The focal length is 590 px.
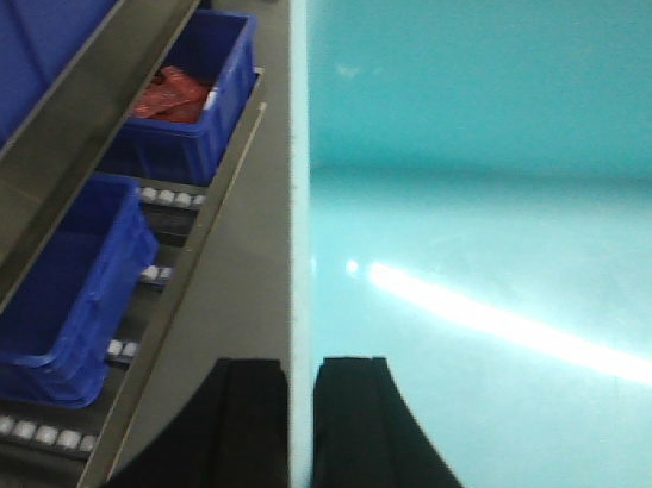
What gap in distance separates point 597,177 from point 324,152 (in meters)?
0.111

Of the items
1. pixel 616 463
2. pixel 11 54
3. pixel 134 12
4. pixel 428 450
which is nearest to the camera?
pixel 428 450

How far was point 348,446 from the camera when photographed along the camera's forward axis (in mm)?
88

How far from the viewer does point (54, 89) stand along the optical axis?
0.487 m

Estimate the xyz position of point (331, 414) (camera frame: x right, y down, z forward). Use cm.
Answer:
(0.1, 2.8, 9.5)

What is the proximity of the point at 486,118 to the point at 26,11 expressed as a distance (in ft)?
1.255

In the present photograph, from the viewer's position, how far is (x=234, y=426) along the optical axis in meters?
0.091

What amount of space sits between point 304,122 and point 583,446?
16.7 centimetres

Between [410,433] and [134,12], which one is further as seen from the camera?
[134,12]

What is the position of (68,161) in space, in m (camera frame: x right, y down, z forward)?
(-0.243, -0.078, 0.535)

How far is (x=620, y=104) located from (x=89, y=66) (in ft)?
1.518

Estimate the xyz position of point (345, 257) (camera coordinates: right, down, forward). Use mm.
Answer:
(8, 6, 236)

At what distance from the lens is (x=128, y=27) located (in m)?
0.595

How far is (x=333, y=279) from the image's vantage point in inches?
9.27

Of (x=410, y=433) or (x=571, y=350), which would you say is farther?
(x=571, y=350)

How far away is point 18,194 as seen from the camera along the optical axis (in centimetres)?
45.7

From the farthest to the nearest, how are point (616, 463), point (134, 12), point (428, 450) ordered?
point (134, 12) → point (616, 463) → point (428, 450)

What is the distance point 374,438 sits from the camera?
0.090 metres

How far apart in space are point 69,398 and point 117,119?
0.442 m

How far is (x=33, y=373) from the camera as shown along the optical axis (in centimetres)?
79.2

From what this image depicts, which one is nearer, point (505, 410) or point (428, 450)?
point (428, 450)

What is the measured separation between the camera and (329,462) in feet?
0.277

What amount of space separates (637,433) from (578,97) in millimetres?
129
